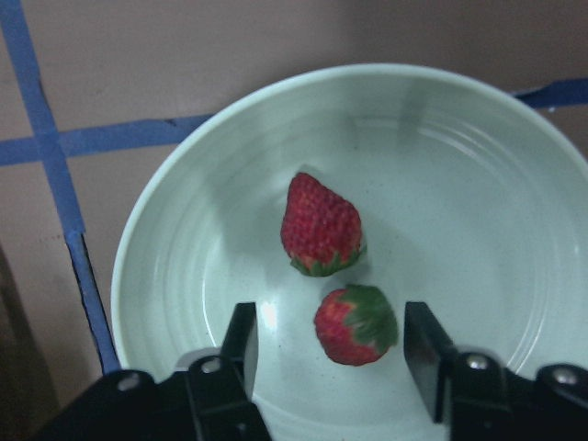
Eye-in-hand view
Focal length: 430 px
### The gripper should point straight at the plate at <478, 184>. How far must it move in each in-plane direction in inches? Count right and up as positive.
2.2, 2.0

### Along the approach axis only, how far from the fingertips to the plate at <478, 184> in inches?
0.7

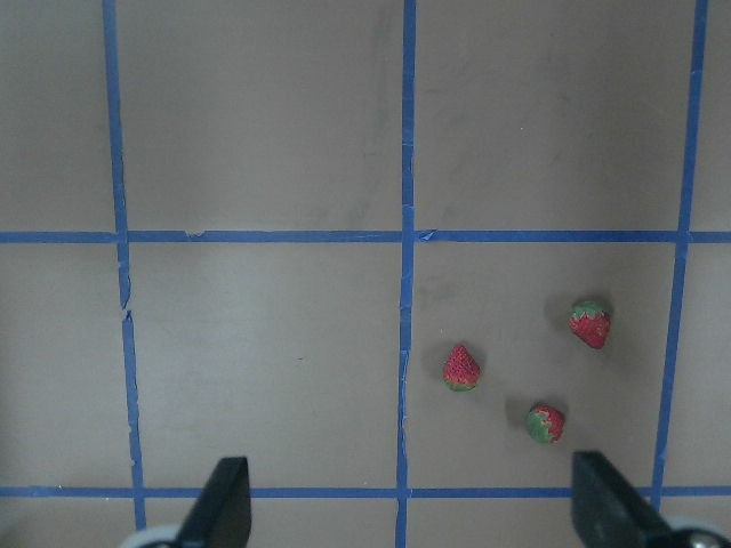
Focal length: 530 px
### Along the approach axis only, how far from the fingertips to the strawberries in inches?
11.1

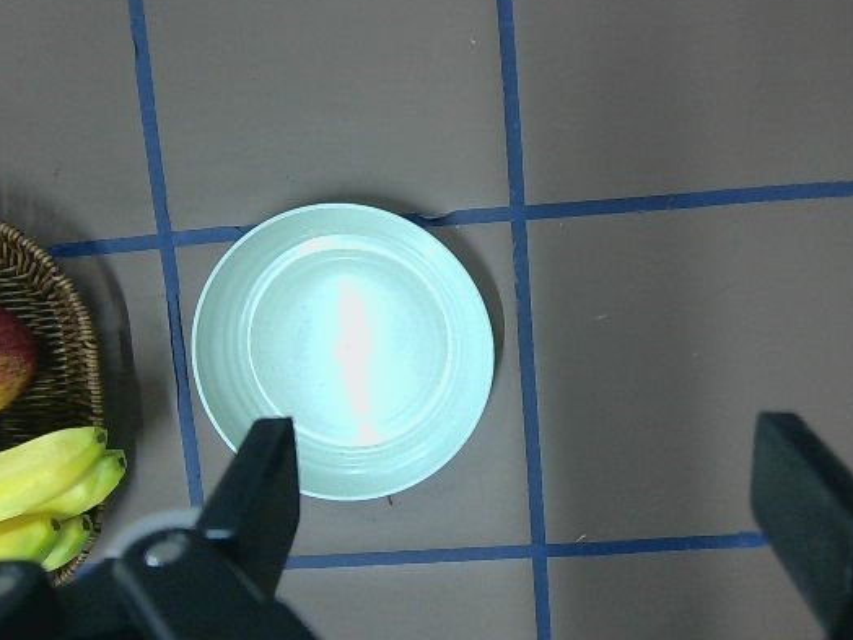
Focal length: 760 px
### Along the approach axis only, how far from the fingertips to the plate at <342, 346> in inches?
13.3

